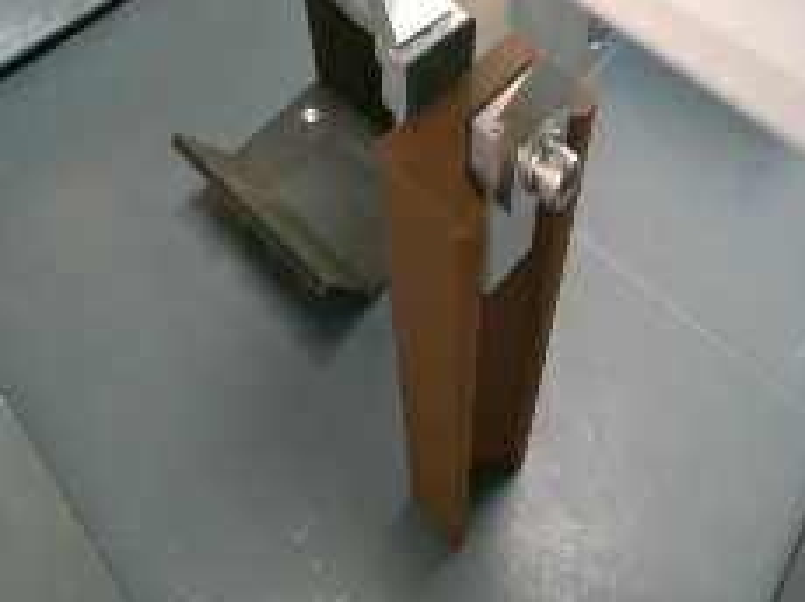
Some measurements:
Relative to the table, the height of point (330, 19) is 0.05 m.
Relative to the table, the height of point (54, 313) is 0.00 m.
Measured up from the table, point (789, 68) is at 0.19 m.
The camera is 0.23 m above the table.
